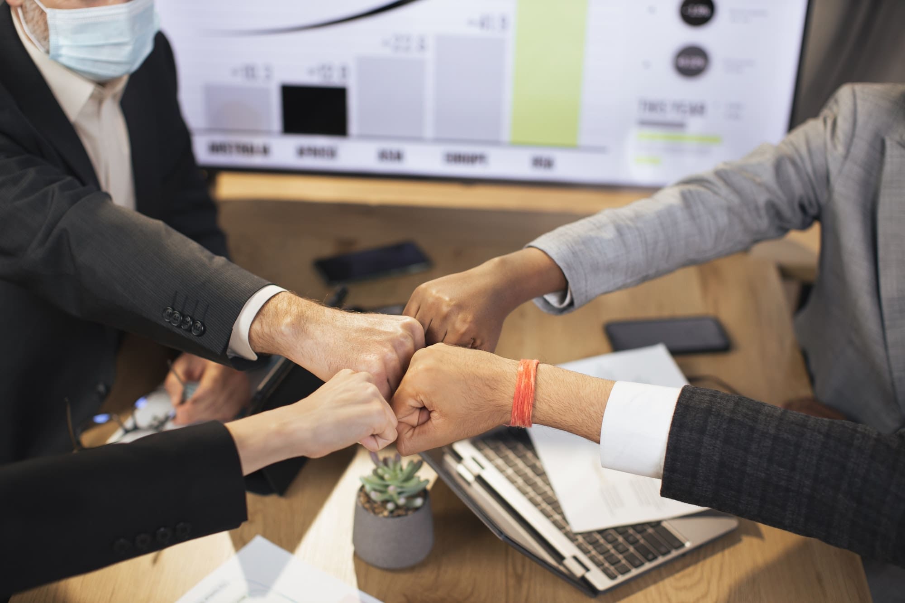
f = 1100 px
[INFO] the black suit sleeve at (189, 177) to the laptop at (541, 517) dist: 0.72 m.
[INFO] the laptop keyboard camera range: 1.08 m.
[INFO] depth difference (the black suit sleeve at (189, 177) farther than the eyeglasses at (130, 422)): 0.30 m.
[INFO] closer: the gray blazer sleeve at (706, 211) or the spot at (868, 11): The gray blazer sleeve at (706, 211).
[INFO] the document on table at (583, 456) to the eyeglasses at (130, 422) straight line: 0.48 m.
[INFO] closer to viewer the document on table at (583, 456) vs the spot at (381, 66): The document on table at (583, 456).
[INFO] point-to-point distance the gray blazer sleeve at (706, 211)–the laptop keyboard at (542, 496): 0.40 m.
